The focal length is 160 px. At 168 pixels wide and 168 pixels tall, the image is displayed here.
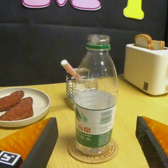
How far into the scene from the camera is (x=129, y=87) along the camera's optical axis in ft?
1.784

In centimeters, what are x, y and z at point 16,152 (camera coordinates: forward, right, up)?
(9.4, -4.7, -5.7)

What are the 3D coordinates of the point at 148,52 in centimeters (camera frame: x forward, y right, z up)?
(44.9, 19.7, 10.4)

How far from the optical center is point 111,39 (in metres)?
0.689

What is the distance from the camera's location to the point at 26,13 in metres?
0.486

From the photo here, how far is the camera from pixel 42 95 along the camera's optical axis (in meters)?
0.453

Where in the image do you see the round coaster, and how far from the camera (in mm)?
(93, 159), 245 mm

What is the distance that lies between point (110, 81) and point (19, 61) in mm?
446

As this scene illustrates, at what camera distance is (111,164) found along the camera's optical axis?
23.4 centimetres

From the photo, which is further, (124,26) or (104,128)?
(124,26)

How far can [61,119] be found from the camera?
14.20 inches

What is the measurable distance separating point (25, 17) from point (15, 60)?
179 mm

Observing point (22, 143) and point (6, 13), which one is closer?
point (22, 143)

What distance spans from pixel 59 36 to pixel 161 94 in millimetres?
434

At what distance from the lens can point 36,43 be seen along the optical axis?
1.790 ft

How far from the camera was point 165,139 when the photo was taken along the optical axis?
102mm

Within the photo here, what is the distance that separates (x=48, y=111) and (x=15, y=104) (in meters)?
0.095

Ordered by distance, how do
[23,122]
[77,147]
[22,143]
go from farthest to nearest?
[23,122] → [77,147] → [22,143]
